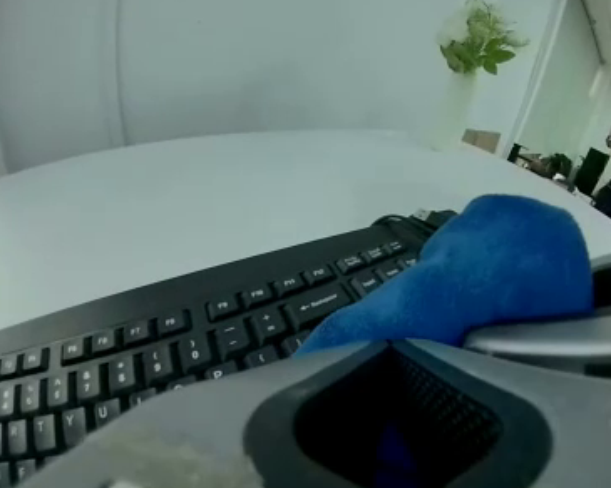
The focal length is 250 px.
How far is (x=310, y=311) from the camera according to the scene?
0.138 meters

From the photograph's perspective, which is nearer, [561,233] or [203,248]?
[561,233]

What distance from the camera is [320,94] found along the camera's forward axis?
59.7 centimetres

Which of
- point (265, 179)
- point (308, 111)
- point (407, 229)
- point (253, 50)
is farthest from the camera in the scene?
point (308, 111)

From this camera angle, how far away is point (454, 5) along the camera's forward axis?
0.514 metres

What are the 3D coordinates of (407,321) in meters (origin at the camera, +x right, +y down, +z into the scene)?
(0.044, 0.036, 0.105)

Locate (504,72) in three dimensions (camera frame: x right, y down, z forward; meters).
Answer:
(0.919, -0.841, 0.787)

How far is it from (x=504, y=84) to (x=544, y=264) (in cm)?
142.3

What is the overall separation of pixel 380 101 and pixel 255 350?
0.772m

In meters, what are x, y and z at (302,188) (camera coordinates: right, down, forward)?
(-0.006, -0.067, 0.303)

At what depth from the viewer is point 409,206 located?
0.901 feet

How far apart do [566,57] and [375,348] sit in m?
2.994

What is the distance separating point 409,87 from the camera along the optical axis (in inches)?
26.43

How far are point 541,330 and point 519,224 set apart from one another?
0.044 metres

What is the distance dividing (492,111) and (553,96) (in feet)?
4.741

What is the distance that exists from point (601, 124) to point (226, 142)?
16.865ft

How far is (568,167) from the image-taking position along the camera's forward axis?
209.1cm

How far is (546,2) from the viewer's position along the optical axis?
1.843ft

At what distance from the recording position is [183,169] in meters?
0.339

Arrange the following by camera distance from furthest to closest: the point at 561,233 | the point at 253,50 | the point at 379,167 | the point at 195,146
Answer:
the point at 253,50 > the point at 195,146 > the point at 379,167 > the point at 561,233

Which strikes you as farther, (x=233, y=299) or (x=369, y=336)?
(x=233, y=299)

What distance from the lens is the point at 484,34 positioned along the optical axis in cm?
25.2

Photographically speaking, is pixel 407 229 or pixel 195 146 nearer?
pixel 407 229
